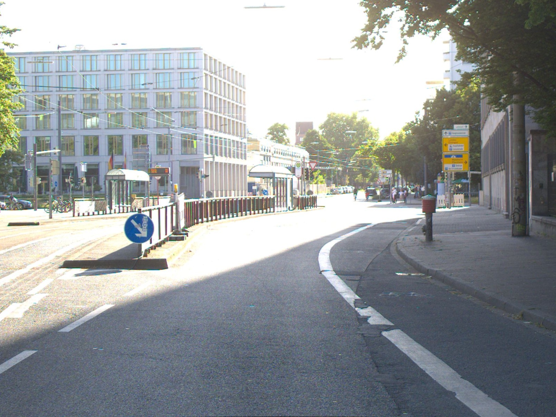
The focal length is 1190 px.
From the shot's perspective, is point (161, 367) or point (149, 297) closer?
point (161, 367)

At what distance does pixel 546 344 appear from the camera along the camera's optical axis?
1250 cm

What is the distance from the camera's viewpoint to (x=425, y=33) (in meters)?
26.5

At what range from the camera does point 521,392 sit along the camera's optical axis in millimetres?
9388

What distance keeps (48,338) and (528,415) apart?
5611 millimetres

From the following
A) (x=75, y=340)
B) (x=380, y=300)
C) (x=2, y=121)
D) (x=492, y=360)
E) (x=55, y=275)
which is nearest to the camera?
(x=492, y=360)

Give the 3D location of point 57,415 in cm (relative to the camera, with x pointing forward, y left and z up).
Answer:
(806, 149, -139)

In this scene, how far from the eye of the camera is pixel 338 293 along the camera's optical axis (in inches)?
728

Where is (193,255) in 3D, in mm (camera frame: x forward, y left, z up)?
(27246, 1924, -1070)

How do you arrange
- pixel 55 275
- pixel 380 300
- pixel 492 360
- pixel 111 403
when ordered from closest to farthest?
pixel 111 403, pixel 492 360, pixel 380 300, pixel 55 275

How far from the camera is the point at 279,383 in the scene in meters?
9.71

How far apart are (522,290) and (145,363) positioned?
8558mm

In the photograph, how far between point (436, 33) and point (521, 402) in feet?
59.9

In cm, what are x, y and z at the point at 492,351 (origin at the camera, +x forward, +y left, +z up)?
(1183, -213, -141)

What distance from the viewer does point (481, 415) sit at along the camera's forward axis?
8.45m

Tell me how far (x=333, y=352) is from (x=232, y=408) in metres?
3.12

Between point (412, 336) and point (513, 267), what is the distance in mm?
9800

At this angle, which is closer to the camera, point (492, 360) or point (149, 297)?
point (492, 360)

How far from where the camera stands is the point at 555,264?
73.7 feet

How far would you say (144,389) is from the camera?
923 cm

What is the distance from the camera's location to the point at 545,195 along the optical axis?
120ft

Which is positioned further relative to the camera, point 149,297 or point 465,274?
point 465,274

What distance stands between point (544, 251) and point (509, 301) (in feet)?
31.8
